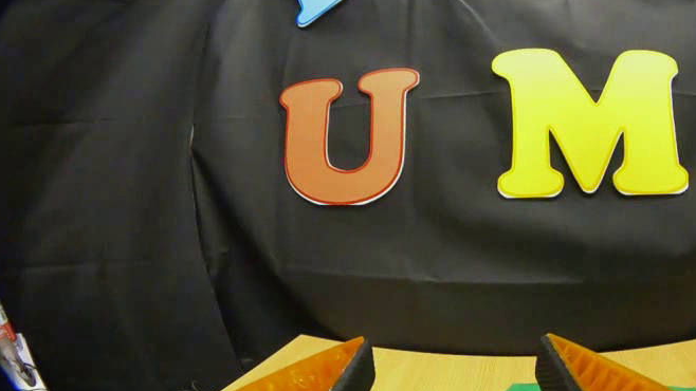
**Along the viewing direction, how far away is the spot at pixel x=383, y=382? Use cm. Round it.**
Approx. 49 centimetres

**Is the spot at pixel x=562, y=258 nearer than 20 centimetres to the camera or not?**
No

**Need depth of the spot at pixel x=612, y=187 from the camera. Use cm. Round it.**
Approx. 42 centimetres

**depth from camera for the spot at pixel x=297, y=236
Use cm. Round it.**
Approx. 71 centimetres

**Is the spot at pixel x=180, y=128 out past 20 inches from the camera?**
Yes

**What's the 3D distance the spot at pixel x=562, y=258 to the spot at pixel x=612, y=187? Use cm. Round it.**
Approx. 16 centimetres

